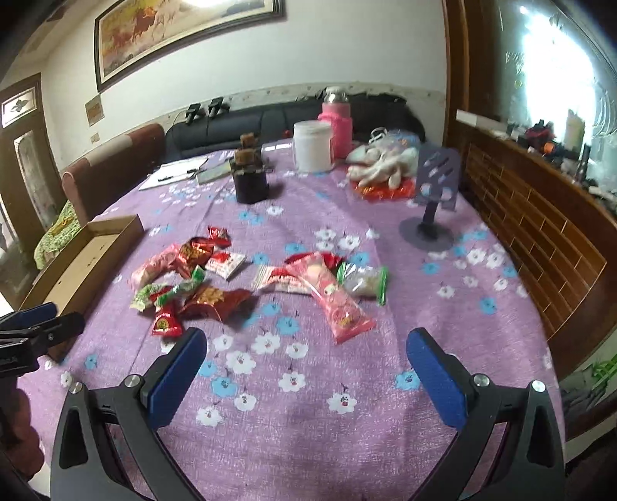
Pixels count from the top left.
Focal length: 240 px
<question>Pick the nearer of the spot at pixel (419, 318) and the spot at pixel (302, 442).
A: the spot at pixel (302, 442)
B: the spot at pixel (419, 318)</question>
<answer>A</answer>
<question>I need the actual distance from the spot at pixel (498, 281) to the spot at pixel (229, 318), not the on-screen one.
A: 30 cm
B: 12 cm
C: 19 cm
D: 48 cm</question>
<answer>A</answer>
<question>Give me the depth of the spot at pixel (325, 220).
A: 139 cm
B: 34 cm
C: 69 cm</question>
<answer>B</answer>
